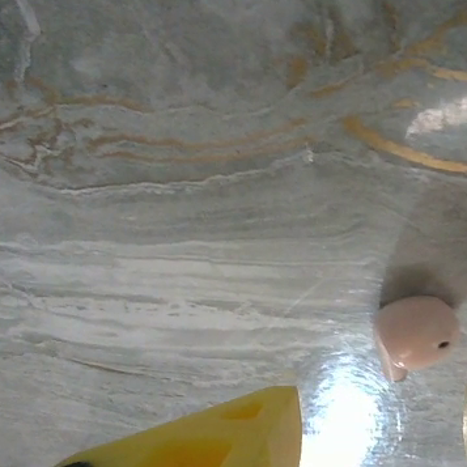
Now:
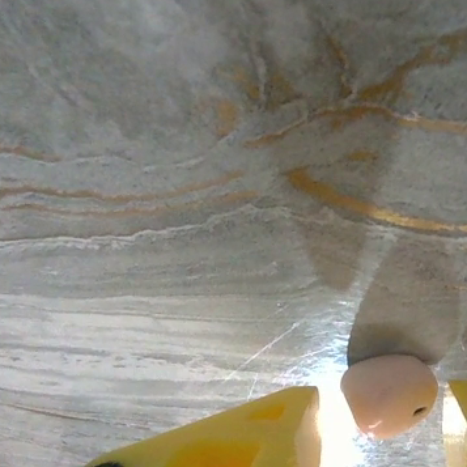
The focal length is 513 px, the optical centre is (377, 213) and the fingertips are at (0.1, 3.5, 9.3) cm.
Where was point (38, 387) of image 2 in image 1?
[97, 339]
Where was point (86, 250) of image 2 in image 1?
[163, 195]
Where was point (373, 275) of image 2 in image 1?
[408, 216]
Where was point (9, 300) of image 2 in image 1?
[87, 246]
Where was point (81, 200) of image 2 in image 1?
[166, 148]
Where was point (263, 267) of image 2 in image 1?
[314, 210]
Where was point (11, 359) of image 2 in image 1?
[77, 308]
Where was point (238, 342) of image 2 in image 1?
[284, 286]
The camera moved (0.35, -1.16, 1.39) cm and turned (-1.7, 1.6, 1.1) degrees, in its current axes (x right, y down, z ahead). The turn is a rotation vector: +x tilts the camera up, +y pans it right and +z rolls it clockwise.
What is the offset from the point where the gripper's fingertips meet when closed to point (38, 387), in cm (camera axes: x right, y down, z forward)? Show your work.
Same point in image 1: (97, 339)
Lens distortion: small
Corrected for the turn = (97, 339) rotated by (1.7, -1.6, -1.1) degrees = (83, 330)
Shift in y = 330 − 387 = -57 px
Pixels from centre = 330 − 213 = 117 px
Depth = (focal length × move down − pixels from centre × move ahead) / shift = (513 × (-1.16) − 117 × 1.39) / (-57) = (-595.08 − 162.63) / (-57) = -757.71 / (-57) = 13.3 cm
Right of the camera = (x − centre x) × depth / focal length = (38 − 377) × 13.3 / 513 = -8.8 cm
Down from the camera = (y − centre y) × depth / focal length = (387 − 213) × 13.3 / 513 = 4.5 cm
Offset = (right, down, depth) − fingertips = (-8.8, 4.5, 13.3) − (0.1, 3.5, 9.3) = (-8.9, 1.0, 4.0) cm
Between the fingers? no
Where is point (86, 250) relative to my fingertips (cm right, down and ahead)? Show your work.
Same point in image 1: (163, 195)
Lens distortion: small
Corrected for the turn = (163, 195) rotated by (1.7, -1.6, -1.1) degrees = (145, 184)
Shift in y = 184 − 250 = -66 px
Pixels from centre = 184 − 213 = -29 px
Depth = (focal length × move down − pixels from centre × move ahead) / shift = (513 × (-1.16) − (-29) × 1.39) / (-66) = (-595.08 − (-40.31)) / (-66) = -554.77 / (-66) = 8.4 cm
Right of the camera = (x − centre x) × depth / focal length = (86 − 377) × 8.4 / 513 = -4.8 cm
Down from the camera = (y − centre y) × depth / focal length = (250 − 213) × 8.4 / 513 = 0.6 cm
Offset = (right, down, depth) − fingertips = (-4.8, 0.6, 8.4) − (0.1, 3.5, 9.3) = (-4.9, -2.9, -0.9) cm
Between the fingers? no
